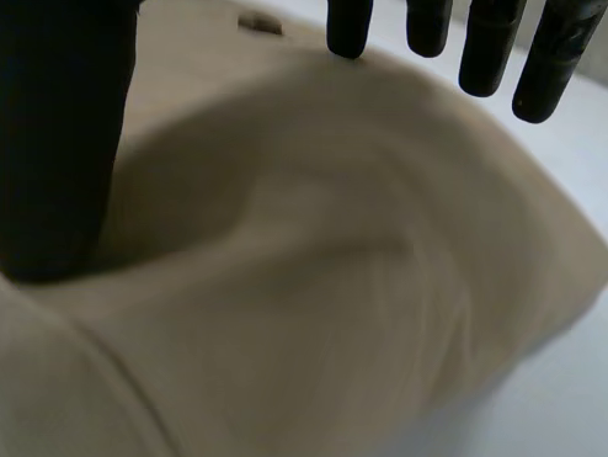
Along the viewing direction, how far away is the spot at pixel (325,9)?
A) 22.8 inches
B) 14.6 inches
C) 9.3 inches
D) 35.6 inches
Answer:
A
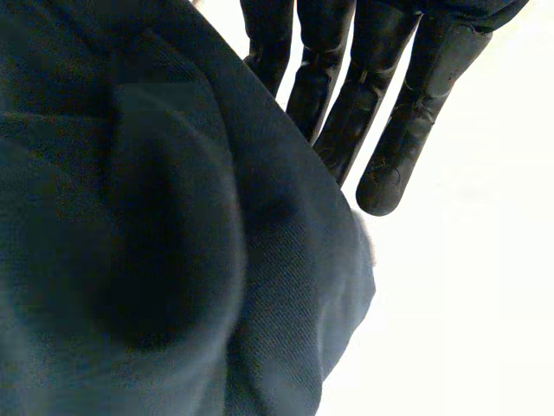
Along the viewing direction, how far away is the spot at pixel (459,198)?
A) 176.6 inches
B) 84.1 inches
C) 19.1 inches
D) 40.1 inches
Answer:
C
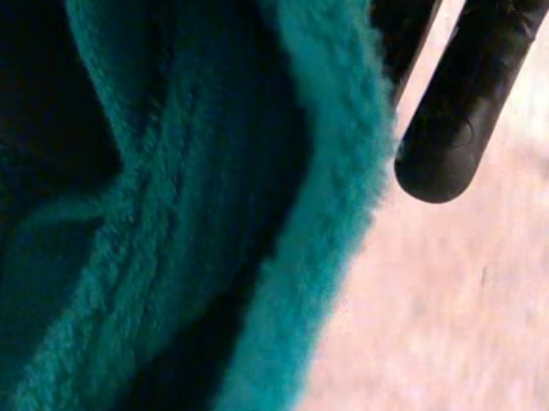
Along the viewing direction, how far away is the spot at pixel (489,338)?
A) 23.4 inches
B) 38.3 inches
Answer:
A
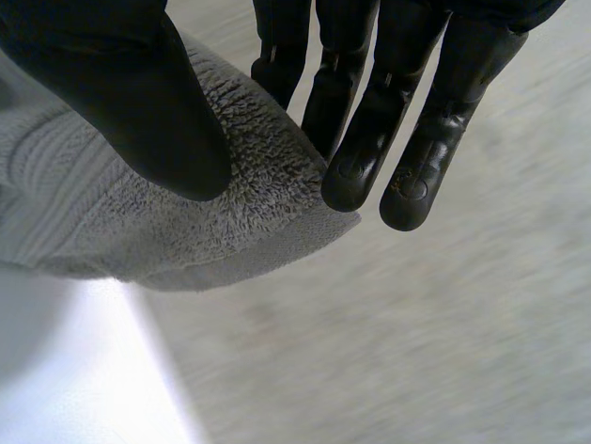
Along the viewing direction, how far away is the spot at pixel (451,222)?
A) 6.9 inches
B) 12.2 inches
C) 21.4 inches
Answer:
C
